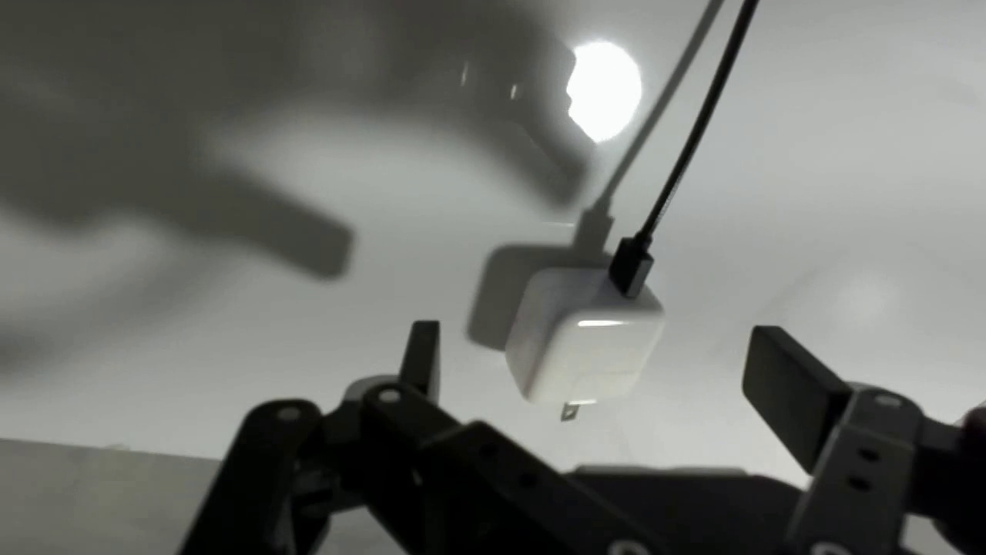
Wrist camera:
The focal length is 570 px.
Can I get the width of the white charger adapter?
1: 50 millimeters
2: 79 millimeters
Answer:
1
